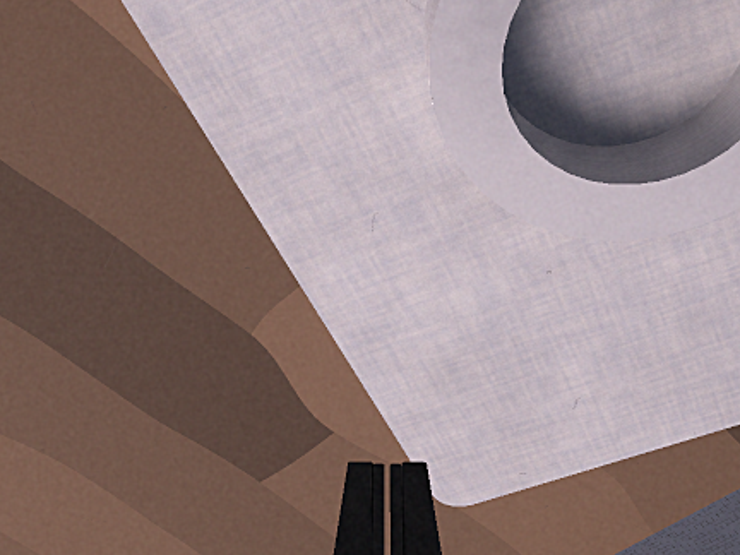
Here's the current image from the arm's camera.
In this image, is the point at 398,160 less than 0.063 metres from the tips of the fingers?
No.
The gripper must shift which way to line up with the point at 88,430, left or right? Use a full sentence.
For alignment with the point at 88,430, the direction of travel is left.
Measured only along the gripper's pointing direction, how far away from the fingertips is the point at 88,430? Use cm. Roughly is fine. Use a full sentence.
The remaining forward travel before the fingers are even with the point at 88,430 is 12 centimetres.
